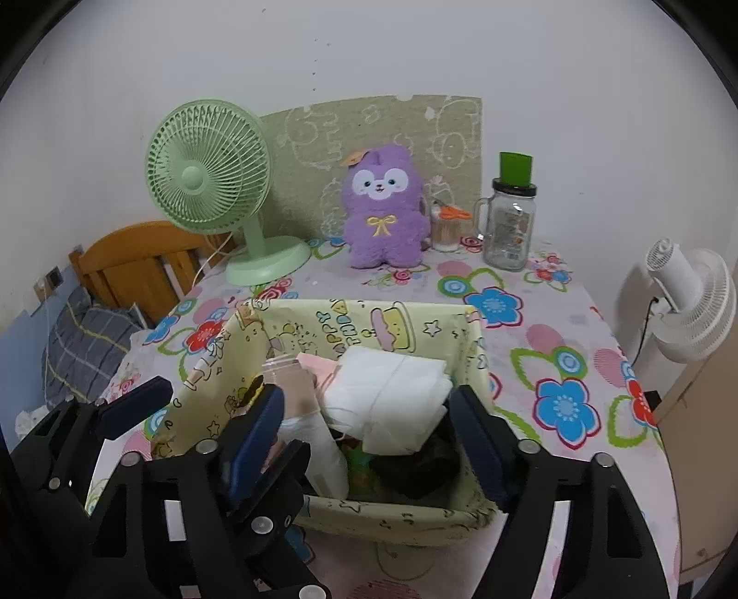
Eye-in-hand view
**Quick one: pixel [377, 552] or pixel [354, 87], which is farther out from the camera?**
Pixel [354, 87]

**Depth of pixel [229, 475] from the viewer? In mm, please. Don't use digits.**
Sixty-five millimetres

**the depth at pixel [354, 373]? In mm, please. Don't use digits.**
One hundred eighty-seven millimetres

**From the camera's point of view, which is nearer: pixel [427, 479] or pixel [366, 202]?**
Pixel [427, 479]

**In the actual world, pixel [271, 505] is how far from pixel [354, 87]? In mm, please. Don't use digits.**
Five hundred sixty-six millimetres

**What's the depth of pixel [271, 505] in this frame? In mm, please. Don't use digits.**
Seventy-four millimetres

